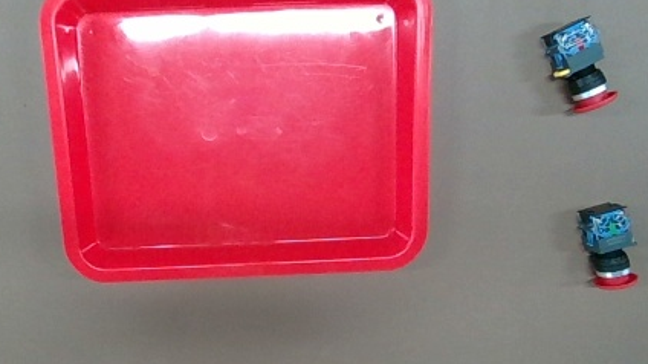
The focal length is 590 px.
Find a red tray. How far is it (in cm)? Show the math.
Location: (240, 115)
Endpoints: (52, 132), (429, 116)
Apparent size = sqrt((429 - 52)**2 + (132 - 116)**2) = 377 px
Real size ~ 33.1 cm
Depth = focal length * real size / apparent size = 590 * 33.1 / 377 = 51.8 cm
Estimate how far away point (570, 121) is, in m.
0.553
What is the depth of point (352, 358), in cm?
59.9
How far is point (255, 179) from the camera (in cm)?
55.7
